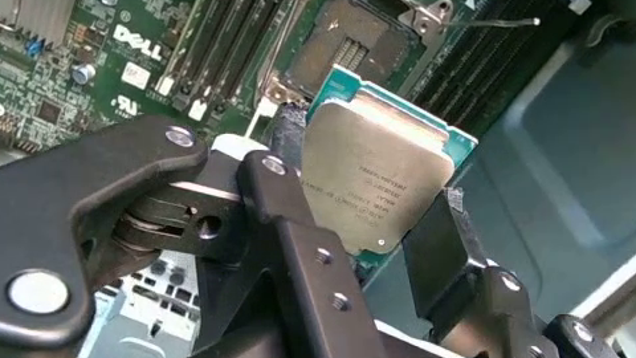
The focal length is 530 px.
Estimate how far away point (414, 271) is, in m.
0.146
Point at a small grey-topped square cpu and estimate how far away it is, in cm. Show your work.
Location: (380, 162)
Endpoints: (309, 118), (427, 208)
Size in the image = √((427 - 309)² + (208 - 118)²) = 148 px
Real size ≈ 4.3 cm
Depth = focal length × real size / size in the image = 530 × 4.3 / 148 = 15.4 cm
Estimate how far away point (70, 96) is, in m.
0.293
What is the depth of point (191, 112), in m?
0.278
